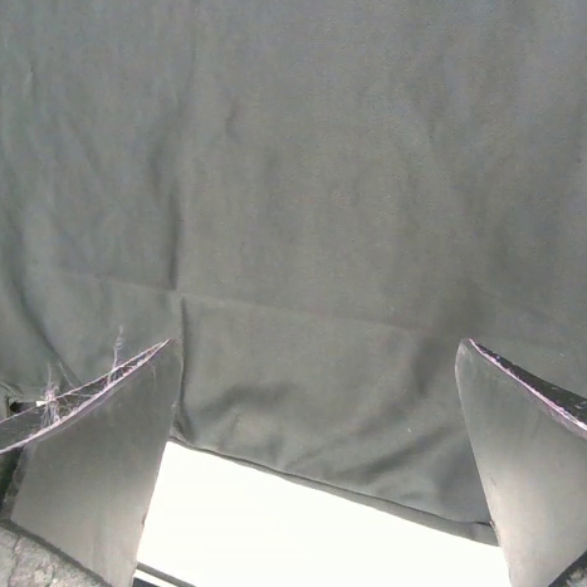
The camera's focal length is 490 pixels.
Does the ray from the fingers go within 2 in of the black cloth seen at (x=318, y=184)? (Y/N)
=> Y
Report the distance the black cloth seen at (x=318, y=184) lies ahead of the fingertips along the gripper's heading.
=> 124 mm
